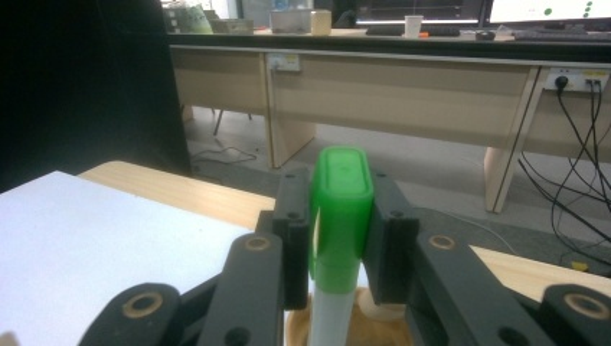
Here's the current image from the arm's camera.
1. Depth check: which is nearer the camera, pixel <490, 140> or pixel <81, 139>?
pixel <81, 139>
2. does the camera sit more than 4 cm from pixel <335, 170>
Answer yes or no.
yes
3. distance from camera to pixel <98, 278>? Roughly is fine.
around 32 cm
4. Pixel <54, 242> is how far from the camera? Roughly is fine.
around 37 cm
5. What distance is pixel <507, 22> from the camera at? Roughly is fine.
around 149 cm
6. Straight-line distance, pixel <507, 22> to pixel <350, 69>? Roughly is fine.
around 80 cm
